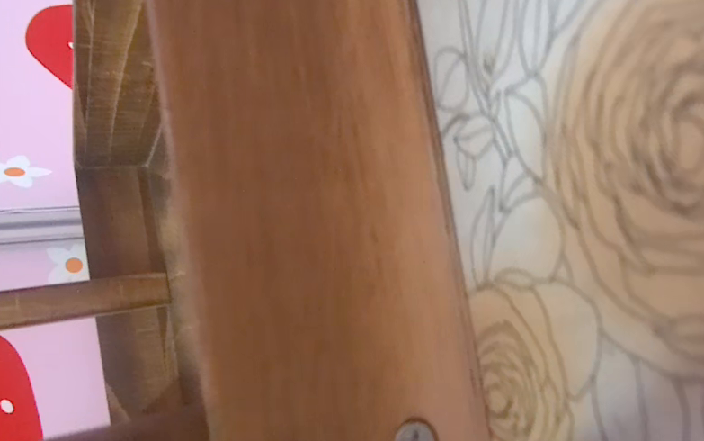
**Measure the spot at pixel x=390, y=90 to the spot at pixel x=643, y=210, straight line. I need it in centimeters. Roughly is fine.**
4

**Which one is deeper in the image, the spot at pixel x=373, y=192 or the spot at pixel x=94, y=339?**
spot at pixel x=94, y=339

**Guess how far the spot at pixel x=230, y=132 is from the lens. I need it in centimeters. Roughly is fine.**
8

